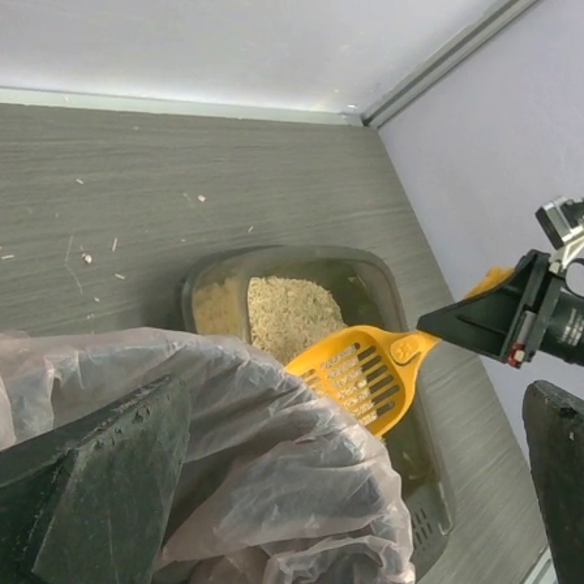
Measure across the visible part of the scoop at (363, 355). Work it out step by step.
Actual size ~ 9.3 cm
Opposite edges: (333, 333), (414, 392)
Size in the image = sqrt((414 - 333)**2 + (392 - 333)**2) = 100 px
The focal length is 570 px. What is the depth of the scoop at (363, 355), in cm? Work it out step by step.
Depth = focal length * actual size / size in the image = 570 * 9.3 / 100 = 53.0 cm
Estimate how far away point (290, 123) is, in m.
0.78
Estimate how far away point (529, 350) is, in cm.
46.6
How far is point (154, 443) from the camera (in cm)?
12.2
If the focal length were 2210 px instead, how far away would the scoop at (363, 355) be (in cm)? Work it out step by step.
Depth = focal length * actual size / size in the image = 2210 * 9.3 / 100 = 205.5 cm
